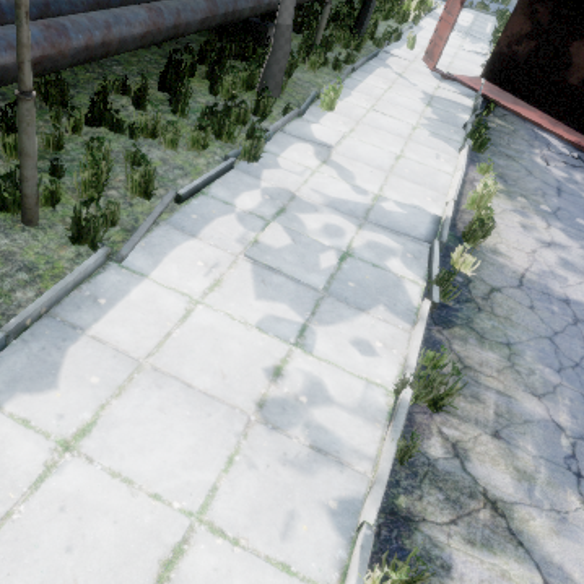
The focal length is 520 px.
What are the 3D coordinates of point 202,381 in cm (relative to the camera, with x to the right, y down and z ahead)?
(-75, 74, 417)

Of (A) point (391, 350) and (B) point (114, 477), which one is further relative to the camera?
(A) point (391, 350)

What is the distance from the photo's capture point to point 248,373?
14.5 ft

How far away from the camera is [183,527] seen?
312 centimetres

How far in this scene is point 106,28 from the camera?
7.07 meters

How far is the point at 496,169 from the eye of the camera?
34.6 feet

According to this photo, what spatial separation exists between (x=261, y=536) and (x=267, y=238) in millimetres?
3660

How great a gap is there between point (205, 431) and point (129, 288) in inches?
68.5

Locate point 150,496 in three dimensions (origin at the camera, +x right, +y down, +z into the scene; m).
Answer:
(-0.93, 1.34, 3.22)

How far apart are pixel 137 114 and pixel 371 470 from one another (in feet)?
21.5

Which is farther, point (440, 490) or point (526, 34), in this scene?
point (526, 34)

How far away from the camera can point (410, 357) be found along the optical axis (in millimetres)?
5015

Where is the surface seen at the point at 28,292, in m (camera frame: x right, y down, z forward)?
(-2.35, 0.00, 4.37)

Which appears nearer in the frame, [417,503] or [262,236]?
[417,503]

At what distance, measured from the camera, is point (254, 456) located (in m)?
3.76

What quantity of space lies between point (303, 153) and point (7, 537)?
7.15 meters

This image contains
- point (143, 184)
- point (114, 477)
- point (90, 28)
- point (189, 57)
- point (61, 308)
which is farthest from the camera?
point (189, 57)

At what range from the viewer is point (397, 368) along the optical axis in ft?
16.6

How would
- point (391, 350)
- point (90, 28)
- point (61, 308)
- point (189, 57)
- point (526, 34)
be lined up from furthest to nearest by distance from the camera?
point (526, 34) > point (189, 57) > point (90, 28) > point (391, 350) > point (61, 308)

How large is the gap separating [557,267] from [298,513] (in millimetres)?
5894

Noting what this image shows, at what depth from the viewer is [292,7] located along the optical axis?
971 cm

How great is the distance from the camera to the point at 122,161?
6724mm

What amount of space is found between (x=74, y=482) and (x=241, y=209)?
167 inches
